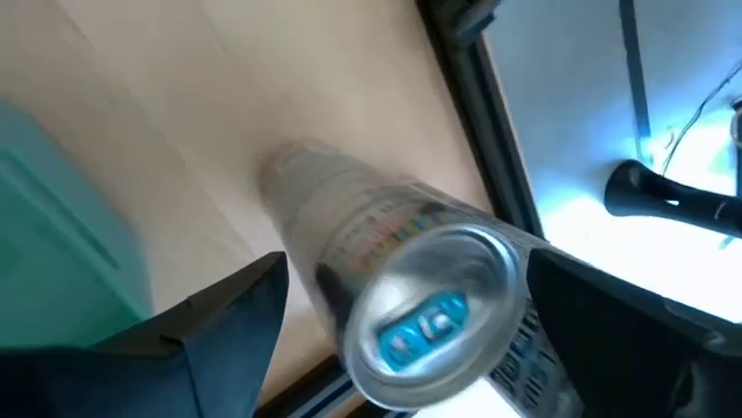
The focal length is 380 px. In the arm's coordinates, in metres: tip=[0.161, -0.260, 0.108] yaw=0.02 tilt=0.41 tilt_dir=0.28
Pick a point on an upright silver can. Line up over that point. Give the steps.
Upright silver can: pixel (347, 221)
Spot straight below the gripper: (408, 272)
Error right in the picture ≈ -0.018 m
Error up in the picture ≈ 0.016 m
Picture right, in the arm's axes = (cos(yaw), sin(yaw)) = (cos(0.02), sin(0.02)) = (1.000, 0.020)
Picture up, in the arm's axes = (-sin(yaw), cos(yaw)) = (-0.020, 1.000)
Move = error right × picture right + error up × picture up = -0.018 × (1.000, 0.020) + 0.016 × (-0.020, 1.000) = (-0.018, 0.016) m
Goal = tip + move = (0.161, -0.260) + (-0.018, 0.016) = (0.143, -0.244) m
Distance to move = √((-0.018)² + 0.016²) = 0.024 m
Already lined up (within 0.02 m)? 0.024 ≥ 0.02, so no
